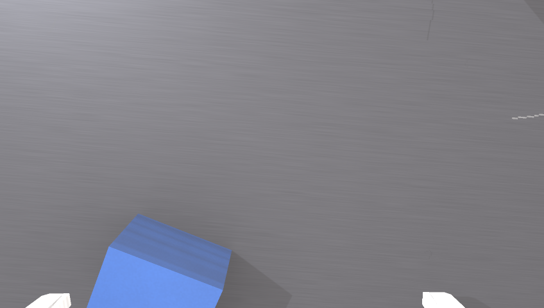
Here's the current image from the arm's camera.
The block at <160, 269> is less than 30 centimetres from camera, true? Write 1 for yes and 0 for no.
1
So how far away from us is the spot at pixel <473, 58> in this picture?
12.1 centimetres.
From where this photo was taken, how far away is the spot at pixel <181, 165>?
13.0 centimetres.
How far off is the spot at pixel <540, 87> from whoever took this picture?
12.3 centimetres.
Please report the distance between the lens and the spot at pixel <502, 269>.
13.8 centimetres.
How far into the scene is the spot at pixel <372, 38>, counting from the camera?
12.0 centimetres.
